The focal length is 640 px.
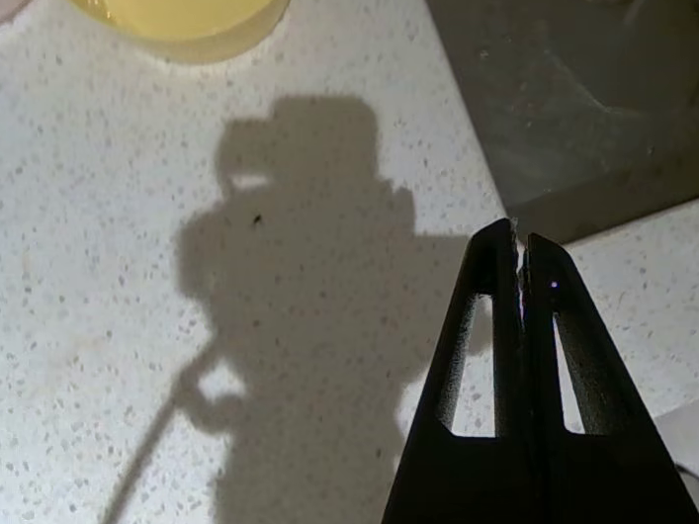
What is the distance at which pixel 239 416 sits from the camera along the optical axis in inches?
12.47

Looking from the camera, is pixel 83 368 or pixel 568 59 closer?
pixel 83 368

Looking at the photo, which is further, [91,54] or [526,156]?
[526,156]

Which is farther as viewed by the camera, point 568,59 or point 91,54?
point 568,59

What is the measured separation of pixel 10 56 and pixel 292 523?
27.0cm

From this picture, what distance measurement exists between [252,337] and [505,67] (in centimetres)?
40.3

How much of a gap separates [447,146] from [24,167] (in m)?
0.21

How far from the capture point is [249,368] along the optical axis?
320 millimetres

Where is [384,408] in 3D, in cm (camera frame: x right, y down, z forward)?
(1.8, 7.2, 31.5)

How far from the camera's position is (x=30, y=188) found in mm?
339

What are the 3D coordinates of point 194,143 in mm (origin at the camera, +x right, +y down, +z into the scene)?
(-76, -60, 342)

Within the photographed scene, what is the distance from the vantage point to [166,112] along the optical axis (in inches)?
13.59

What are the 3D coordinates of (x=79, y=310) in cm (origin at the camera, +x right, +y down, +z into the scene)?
(-12.6, 2.4, 32.8)

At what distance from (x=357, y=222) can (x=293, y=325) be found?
61mm

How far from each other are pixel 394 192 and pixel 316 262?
0.05 m

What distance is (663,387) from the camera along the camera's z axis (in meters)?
0.31

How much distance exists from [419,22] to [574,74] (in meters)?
0.30

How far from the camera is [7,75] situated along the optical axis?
350mm

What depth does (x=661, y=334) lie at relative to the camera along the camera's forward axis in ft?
1.04

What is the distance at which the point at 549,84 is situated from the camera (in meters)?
0.59

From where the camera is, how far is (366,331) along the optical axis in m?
0.32
